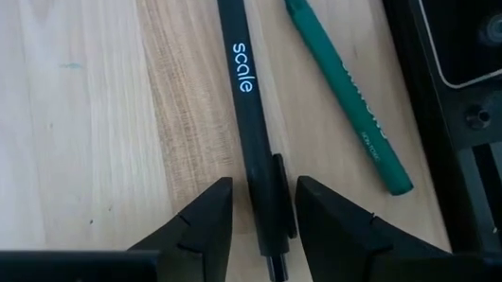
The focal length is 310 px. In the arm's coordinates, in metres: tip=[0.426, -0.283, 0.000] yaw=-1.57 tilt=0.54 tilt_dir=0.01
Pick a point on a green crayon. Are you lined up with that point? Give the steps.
Green crayon: pixel (346, 93)
Where the gripper would land: (264, 196)
Error right in the image ~ 0.030 m
Error up in the image ~ 0.037 m
Image right, in the arm's axes = (cos(yaw), sin(yaw)) = (cos(-1.57), sin(-1.57)) = (0.001, -1.000)
Image up, in the arm's axes = (-sin(yaw), cos(yaw)) = (1.000, 0.001)
Move = error right * image right + error up * image up = 0.030 * (0.001, -1.000) + 0.037 * (1.000, 0.001) = (0.037, -0.030) m
Target = tip + move = (0.426, -0.283) + (0.037, -0.030) = (0.463, -0.313) m
Distance to move = sqrt(0.037**2 + (-0.030)**2) = 0.048 m
Lined up (within 0.02 m)? 0.048 >= 0.02, so no
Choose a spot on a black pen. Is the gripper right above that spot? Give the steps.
Black pen: pixel (247, 112)
Where the gripper would land: (264, 196)
Error right in the image ~ -0.006 m
Error up in the image ~ 0.029 m
Image right, in the arm's axes = (cos(yaw), sin(yaw)) = (cos(-1.57), sin(-1.57)) = (0.001, -1.000)
Image up, in the arm's axes = (-sin(yaw), cos(yaw)) = (1.000, 0.001)
Move = error right * image right + error up * image up = -0.006 * (0.001, -1.000) + 0.029 * (1.000, 0.001) = (0.029, 0.006) m
Target = tip + move = (0.426, -0.283) + (0.029, 0.006) = (0.455, -0.277) m
Distance to move = sqrt(0.029**2 + 0.006**2) = 0.030 m
Lined up (within 0.02 m)? 0.030 >= 0.02, so no
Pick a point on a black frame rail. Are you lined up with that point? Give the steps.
Black frame rail: pixel (460, 112)
Where the gripper would land: (264, 196)
Error right in the image ~ 0.069 m
Error up in the image ~ 0.029 m
Image right, in the arm's axes = (cos(yaw), sin(yaw)) = (cos(-1.57), sin(-1.57)) = (0.001, -1.000)
Image up, in the arm's axes = (-sin(yaw), cos(yaw)) = (1.000, 0.001)
Move = error right * image right + error up * image up = 0.069 * (0.001, -1.000) + 0.029 * (1.000, 0.001) = (0.029, -0.069) m
Target = tip + move = (0.426, -0.283) + (0.029, -0.069) = (0.455, -0.352) m
Distance to move = sqrt(0.029**2 + (-0.069)**2) = 0.075 m
Lined up (within 0.02 m)? 0.075 >= 0.02, so no
